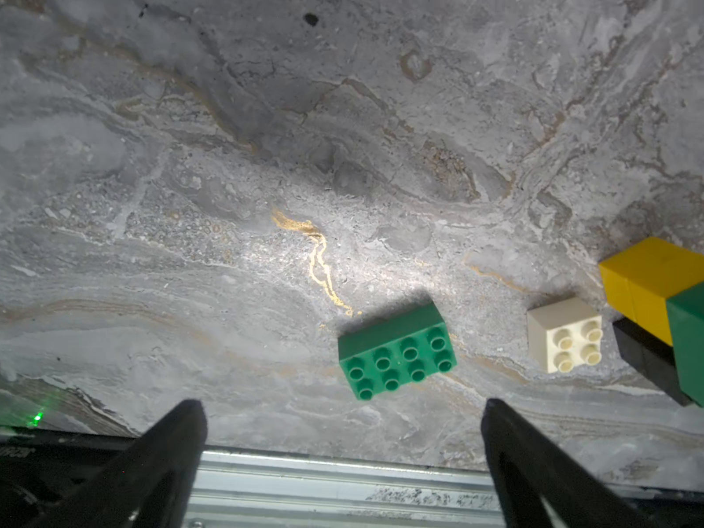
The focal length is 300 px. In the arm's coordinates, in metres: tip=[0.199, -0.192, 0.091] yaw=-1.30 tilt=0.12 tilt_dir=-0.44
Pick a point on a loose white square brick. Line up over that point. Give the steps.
Loose white square brick: at (566, 340)
Where the gripper would land: (332, 285)
Offset right in the picture ≈ 0.133 m
Offset up in the picture ≈ -0.028 m
Picture right, in the arm's axes = (cos(yaw), sin(yaw)) = (cos(-1.30), sin(-1.30)) = (0.267, -0.964)
Picture up, in the arm's axes = (-sin(yaw), cos(yaw)) = (0.964, 0.267)
Move = offset right · picture right + offset up · picture up = 0.133 · (0.267, -0.964) + (-0.028) · (0.964, 0.267) = (0.009, -0.136) m
New position = tip + move = (0.199, -0.192) + (0.009, -0.136) = (0.208, -0.328) m
Length of the move = √(0.009² + (-0.136)²) = 0.136 m
Lined up to begin with (within 0.02 m)? 0.136 ≥ 0.02, so no
